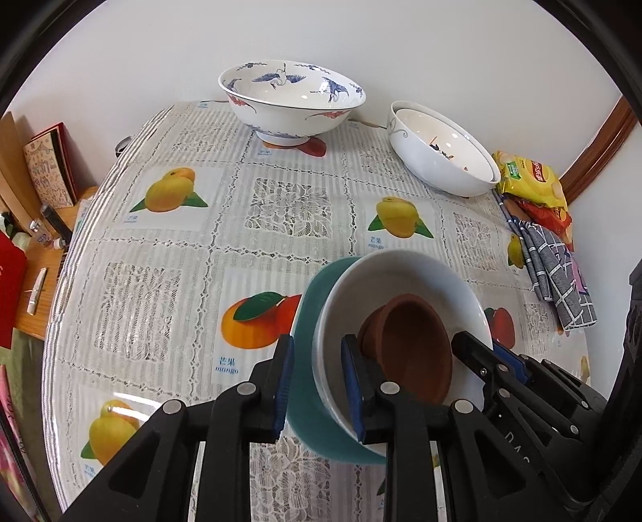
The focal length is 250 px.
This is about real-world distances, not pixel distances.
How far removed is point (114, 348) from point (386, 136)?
452 millimetres

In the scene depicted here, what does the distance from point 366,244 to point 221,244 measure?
0.134 m

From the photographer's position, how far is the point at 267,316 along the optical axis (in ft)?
0.602

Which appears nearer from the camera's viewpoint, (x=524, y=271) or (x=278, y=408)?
(x=278, y=408)

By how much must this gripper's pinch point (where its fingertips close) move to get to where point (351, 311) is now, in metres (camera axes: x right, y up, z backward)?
(0.019, 0.017, -0.006)

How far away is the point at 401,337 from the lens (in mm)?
133

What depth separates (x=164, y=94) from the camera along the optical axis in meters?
0.272

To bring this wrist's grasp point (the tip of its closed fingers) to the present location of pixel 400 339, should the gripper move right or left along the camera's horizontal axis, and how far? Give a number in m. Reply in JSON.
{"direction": "right", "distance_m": 0.048}

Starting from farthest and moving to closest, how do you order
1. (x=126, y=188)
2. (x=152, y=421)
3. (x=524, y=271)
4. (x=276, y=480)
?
(x=524, y=271) > (x=126, y=188) > (x=276, y=480) > (x=152, y=421)

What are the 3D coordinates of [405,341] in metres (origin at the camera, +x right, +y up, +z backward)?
(0.051, -0.036, -0.134)

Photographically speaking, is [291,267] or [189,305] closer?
[189,305]

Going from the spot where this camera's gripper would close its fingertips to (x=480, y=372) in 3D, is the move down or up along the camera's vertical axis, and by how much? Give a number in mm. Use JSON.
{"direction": "down", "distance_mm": 20}

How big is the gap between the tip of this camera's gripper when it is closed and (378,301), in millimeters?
47

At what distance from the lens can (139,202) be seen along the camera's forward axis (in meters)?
0.198

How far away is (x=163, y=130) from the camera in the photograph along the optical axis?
0.253 metres

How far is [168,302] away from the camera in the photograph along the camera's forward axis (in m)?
0.169

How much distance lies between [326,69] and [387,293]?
335mm

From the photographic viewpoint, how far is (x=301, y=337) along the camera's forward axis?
144mm

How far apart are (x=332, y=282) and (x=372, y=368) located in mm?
83

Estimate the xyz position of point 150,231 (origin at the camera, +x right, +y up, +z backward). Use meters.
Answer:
(-0.154, 0.045, -0.189)

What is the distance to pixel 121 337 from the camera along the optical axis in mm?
146

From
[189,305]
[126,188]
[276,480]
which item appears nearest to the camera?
[276,480]

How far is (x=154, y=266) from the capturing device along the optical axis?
0.580 feet

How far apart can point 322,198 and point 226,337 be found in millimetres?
163

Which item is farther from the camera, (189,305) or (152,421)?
(189,305)

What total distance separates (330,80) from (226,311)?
1.095 feet

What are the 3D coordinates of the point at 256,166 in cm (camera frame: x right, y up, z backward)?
(-6.7, 12.6, -24.9)
